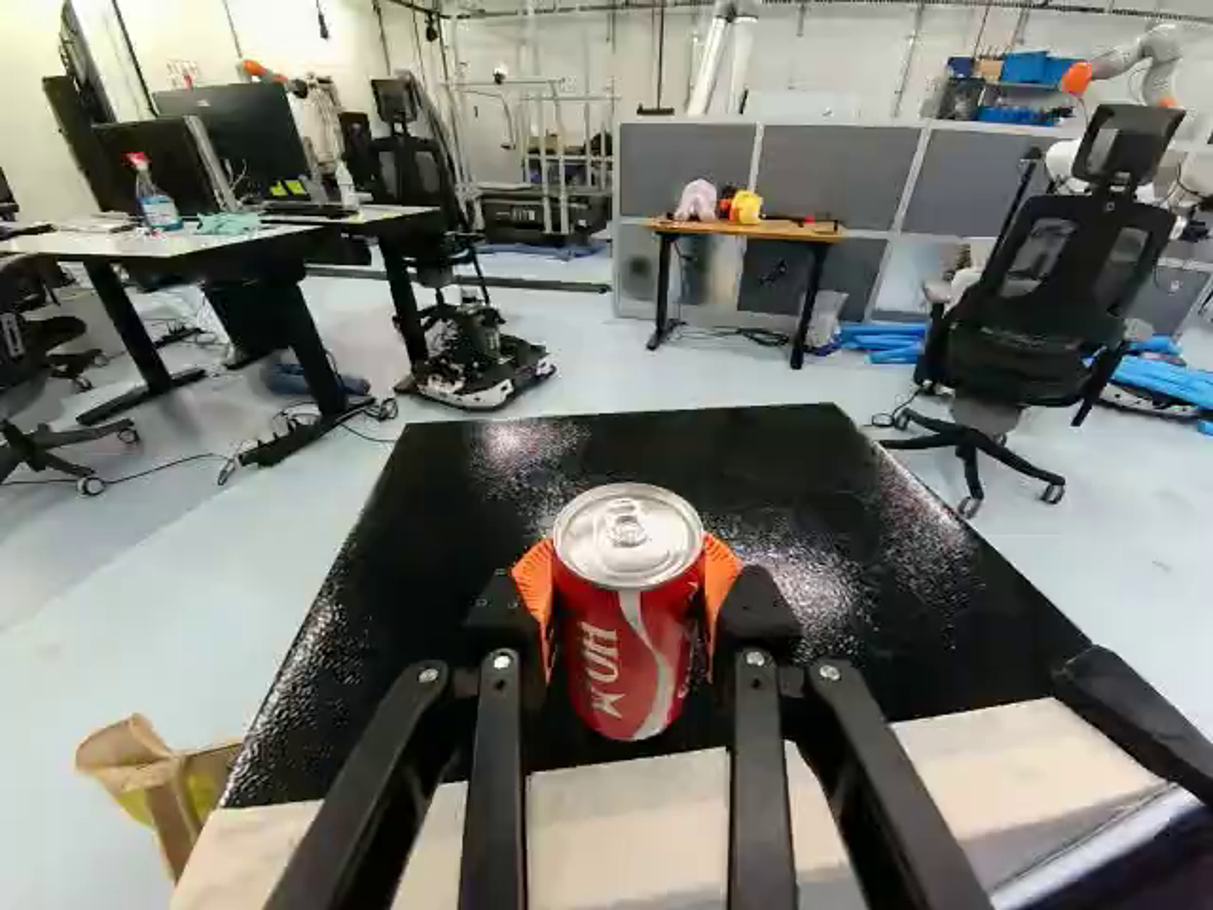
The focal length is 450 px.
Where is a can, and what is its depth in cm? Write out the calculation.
Pixel: (630, 637)
Edge pixels: (561, 612), (690, 612)
Size in the image = 690 − 561 = 129 px
Physical size ≈ 4.6 cm
Depth = focal length × physical size / size in the image = 450 × 4.6 / 129 = 16.0 cm
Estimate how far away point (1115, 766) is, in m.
0.207
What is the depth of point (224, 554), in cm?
139.1
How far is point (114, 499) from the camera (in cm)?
160.6
